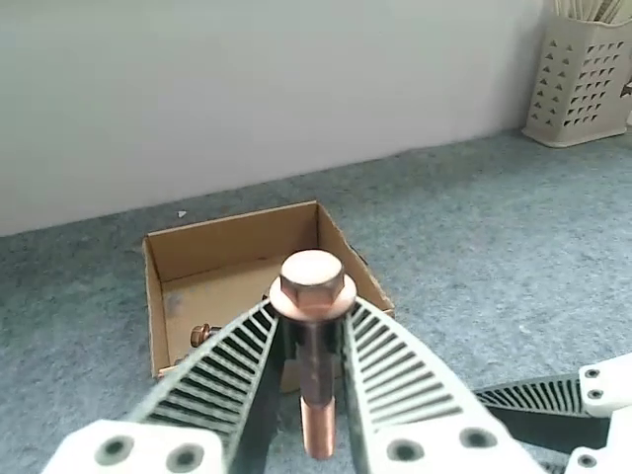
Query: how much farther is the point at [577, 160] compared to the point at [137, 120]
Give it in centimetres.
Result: 14.5 cm.
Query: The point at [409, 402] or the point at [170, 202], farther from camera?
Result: The point at [170, 202].
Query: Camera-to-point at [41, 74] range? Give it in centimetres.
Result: 39.0 cm.
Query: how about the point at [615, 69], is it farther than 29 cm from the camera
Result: Yes.
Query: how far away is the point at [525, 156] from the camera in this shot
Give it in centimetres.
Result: 59.4 cm.
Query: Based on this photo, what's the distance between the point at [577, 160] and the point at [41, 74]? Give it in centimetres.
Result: 61.6 cm.
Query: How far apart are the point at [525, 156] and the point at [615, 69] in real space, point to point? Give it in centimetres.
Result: 14.9 cm.
